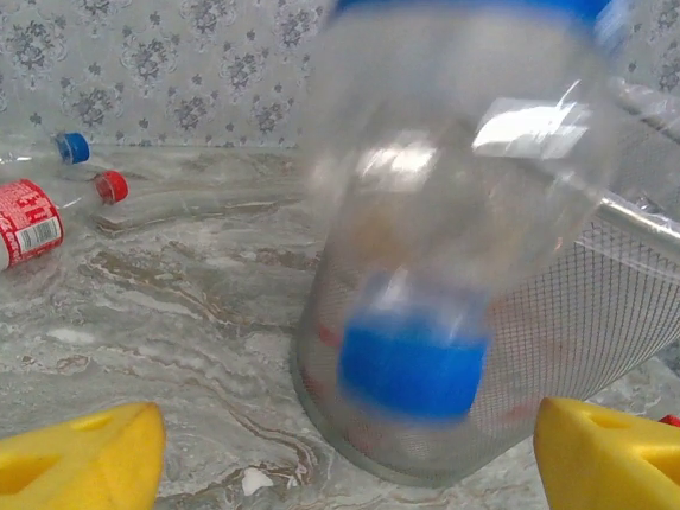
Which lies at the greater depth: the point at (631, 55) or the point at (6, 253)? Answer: the point at (631, 55)
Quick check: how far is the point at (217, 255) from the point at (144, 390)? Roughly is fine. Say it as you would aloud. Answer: seven inches
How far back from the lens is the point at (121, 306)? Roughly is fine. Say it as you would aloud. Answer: sixteen inches
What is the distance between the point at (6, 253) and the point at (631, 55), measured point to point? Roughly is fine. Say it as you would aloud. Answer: thirty-three inches
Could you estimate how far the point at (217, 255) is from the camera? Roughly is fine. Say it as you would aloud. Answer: nineteen inches
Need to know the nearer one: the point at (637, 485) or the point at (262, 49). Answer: the point at (637, 485)
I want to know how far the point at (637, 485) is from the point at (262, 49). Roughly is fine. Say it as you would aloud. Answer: twenty-five inches
